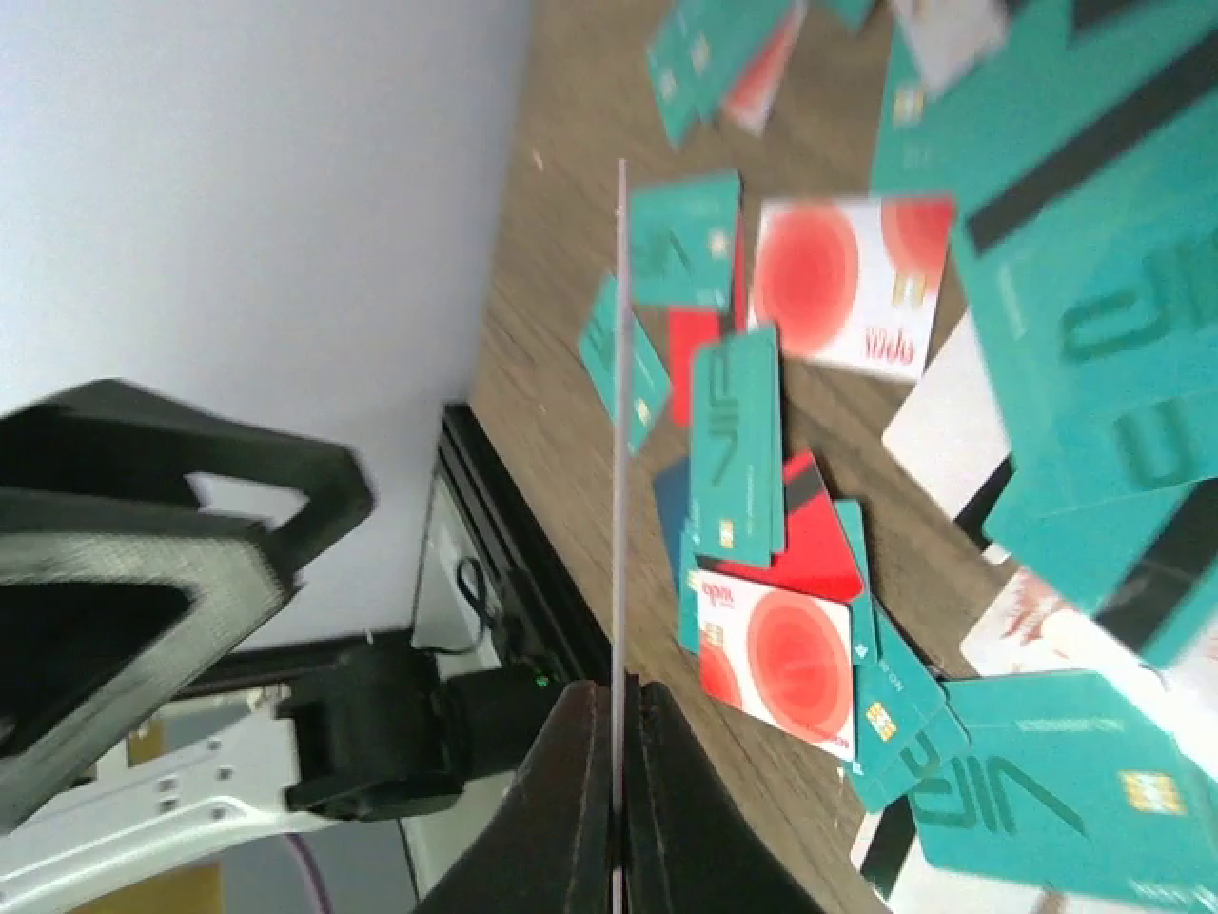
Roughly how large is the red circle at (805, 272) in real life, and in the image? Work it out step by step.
Actual size ≈ 5.2 cm
Edge pixels: (805, 208), (805, 355)
Size in pixels = 355 - 208 = 147 px
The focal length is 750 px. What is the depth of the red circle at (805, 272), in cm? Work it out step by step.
Distance from the camera = focal length * actual size / size in pixels = 750 * 5.2 / 147 = 26.5 cm
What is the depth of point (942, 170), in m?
0.212
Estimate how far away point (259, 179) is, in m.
0.505
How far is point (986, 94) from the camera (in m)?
0.199
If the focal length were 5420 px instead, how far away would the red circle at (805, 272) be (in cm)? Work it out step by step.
Distance from the camera = focal length * actual size / size in pixels = 5420 * 5.2 / 147 = 191.7 cm
